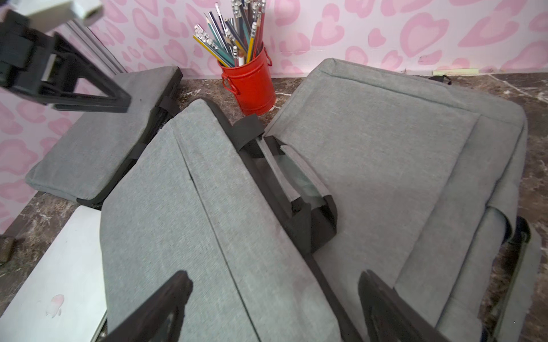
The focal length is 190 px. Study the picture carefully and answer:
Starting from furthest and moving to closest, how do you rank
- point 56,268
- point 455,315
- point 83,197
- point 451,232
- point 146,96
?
1. point 146,96
2. point 83,197
3. point 56,268
4. point 451,232
5. point 455,315

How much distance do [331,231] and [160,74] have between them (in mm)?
607

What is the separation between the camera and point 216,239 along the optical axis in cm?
21.3

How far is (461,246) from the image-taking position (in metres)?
0.204

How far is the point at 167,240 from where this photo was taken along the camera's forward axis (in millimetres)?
237

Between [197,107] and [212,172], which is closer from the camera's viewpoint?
[212,172]

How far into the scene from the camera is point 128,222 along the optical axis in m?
0.288

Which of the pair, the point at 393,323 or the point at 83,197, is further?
the point at 83,197

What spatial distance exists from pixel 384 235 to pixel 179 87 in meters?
0.621

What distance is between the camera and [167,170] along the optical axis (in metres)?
0.277

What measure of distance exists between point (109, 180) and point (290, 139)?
1.314 ft

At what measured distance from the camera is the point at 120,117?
20.15 inches

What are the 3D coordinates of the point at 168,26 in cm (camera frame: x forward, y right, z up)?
(50.7, -27.4, 36.0)

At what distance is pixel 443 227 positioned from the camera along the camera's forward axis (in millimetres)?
210

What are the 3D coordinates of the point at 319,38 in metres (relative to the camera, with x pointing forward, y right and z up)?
(0.428, 0.106, 0.278)

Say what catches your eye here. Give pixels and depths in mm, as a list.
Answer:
- laptop (53, 281): 350 mm
- bag (183, 221): 236 mm

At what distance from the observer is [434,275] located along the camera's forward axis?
0.194m

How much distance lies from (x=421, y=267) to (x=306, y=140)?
199 millimetres
